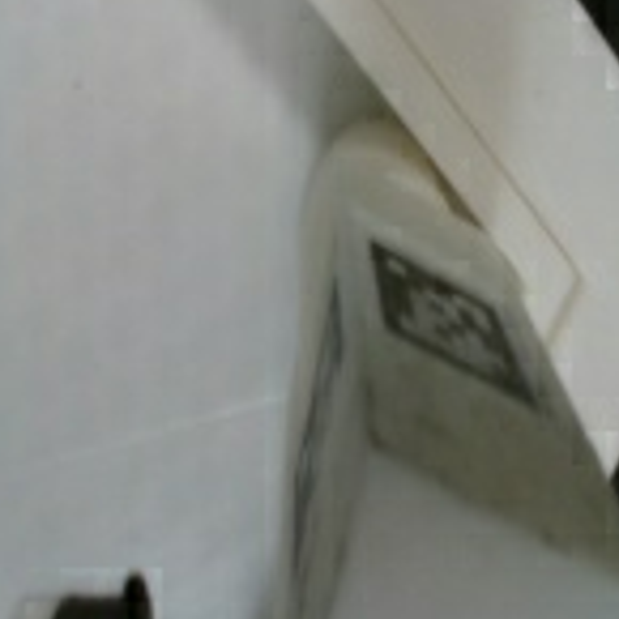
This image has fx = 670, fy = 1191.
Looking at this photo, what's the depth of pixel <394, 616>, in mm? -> around 63 mm
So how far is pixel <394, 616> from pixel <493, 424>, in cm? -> around 1.9 cm
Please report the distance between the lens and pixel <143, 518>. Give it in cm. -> around 16.4 cm
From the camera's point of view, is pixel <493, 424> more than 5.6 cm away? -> yes
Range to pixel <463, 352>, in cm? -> around 8.2 cm
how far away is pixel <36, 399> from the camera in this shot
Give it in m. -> around 0.157 m
